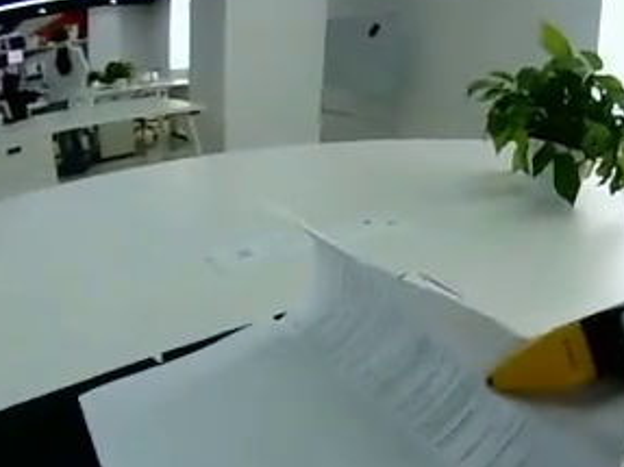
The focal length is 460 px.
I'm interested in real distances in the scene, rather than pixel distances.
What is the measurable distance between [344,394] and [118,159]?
4851 mm

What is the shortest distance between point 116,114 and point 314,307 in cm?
229.6

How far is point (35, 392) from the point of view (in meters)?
0.311

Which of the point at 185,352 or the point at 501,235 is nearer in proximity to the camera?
the point at 185,352

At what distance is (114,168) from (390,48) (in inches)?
110.57

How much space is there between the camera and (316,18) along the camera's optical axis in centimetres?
288.3

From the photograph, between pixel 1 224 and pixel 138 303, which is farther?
pixel 1 224

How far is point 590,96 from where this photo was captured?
2.617 ft

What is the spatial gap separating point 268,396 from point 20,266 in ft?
1.423

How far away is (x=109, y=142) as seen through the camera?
14.869 feet

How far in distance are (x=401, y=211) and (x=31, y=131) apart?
211.9 cm

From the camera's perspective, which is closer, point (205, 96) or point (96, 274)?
point (96, 274)

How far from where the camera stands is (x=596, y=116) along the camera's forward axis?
0.778 meters

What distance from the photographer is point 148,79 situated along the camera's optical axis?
5.543 m

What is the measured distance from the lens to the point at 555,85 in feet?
2.699

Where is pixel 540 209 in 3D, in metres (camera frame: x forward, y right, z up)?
(0.829, 0.445, 0.064)

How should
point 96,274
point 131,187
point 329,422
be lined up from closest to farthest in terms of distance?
point 329,422 < point 96,274 < point 131,187

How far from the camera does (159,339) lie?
0.385m

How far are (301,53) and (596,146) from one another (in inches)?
99.09

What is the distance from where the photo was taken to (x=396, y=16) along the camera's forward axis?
3.101 metres

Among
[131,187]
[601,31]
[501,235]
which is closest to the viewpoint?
[501,235]

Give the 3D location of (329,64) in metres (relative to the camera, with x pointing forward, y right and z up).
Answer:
(3.702, 0.134, 1.448)

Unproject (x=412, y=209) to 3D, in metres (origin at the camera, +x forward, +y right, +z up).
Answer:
(0.745, 0.163, 0.042)
